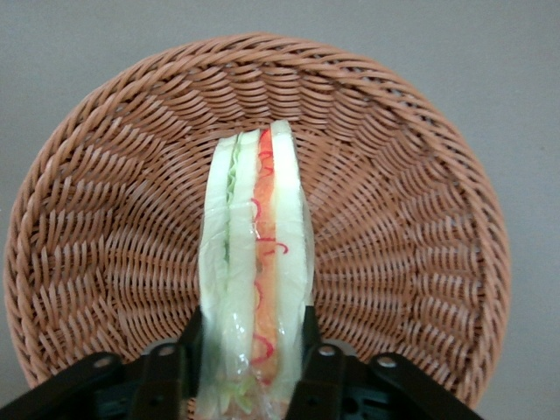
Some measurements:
the surface at (192,294) camera distance = 239 millimeters
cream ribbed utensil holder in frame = N
the basket located at (105,219) observed depth = 230 millimeters
